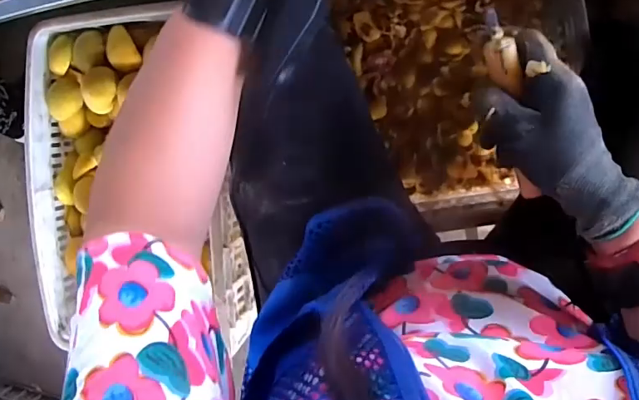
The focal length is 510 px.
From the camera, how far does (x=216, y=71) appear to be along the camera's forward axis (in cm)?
32.2

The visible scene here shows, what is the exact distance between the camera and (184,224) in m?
0.340

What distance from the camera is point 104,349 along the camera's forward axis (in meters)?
0.236

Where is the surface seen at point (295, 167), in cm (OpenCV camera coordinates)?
(-2.0, -2.6, 41.8)

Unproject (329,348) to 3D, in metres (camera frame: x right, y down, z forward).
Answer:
(0.003, 0.081, 0.272)

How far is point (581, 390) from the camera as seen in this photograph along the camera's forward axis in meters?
0.250

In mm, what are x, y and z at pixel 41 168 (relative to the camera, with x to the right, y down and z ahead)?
(-461, -42, 748)

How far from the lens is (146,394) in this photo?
221 millimetres

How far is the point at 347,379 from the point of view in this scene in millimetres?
252

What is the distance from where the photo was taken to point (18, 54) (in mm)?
840

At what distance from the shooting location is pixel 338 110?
1.445ft

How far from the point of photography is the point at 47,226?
0.774m
